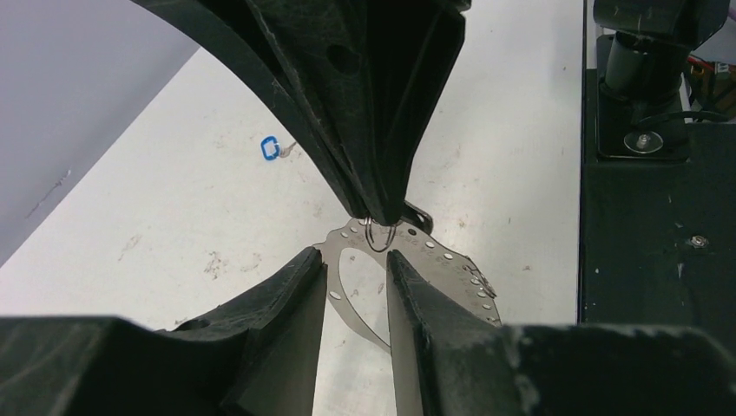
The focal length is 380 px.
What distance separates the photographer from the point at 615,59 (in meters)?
0.354

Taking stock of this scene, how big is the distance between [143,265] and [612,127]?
1.728 ft

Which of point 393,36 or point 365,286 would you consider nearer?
point 393,36

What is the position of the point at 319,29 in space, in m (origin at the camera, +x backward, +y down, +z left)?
(-0.082, -0.040, 0.010)

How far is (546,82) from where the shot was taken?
43.5 centimetres

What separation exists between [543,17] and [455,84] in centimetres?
17.0

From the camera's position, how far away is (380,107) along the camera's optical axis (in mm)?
109

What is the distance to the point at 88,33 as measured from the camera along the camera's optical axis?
2.009ft

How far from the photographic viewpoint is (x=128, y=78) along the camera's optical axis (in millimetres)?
687

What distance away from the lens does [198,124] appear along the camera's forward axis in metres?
0.593

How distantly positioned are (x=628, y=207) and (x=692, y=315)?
9.6 cm

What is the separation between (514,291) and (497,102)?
236mm

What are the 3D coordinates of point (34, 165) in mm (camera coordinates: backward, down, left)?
(-572, -73, 511)

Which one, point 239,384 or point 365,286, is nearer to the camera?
point 239,384

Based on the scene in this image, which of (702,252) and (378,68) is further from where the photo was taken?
(702,252)

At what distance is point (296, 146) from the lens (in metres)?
0.491

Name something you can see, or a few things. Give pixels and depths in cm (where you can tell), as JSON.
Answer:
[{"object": "blue-headed key", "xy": [271, 147], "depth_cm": 50.0}, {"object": "keyring", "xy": [438, 264]}]

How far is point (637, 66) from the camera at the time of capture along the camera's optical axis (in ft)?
1.117
